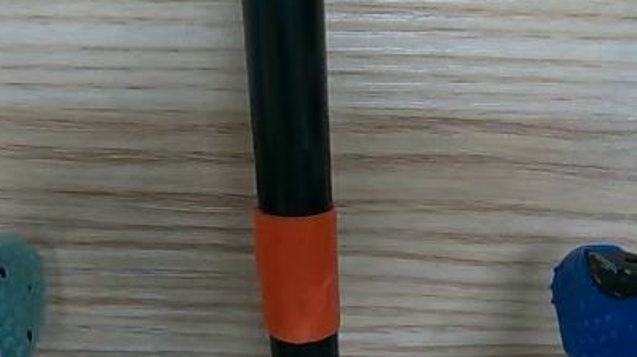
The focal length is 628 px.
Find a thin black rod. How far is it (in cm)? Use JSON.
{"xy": [283, 57], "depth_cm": 8.4}
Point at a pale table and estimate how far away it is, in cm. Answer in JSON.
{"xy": [602, 57], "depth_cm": 12.0}
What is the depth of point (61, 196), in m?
0.123
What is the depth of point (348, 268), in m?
0.136
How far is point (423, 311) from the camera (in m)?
0.142
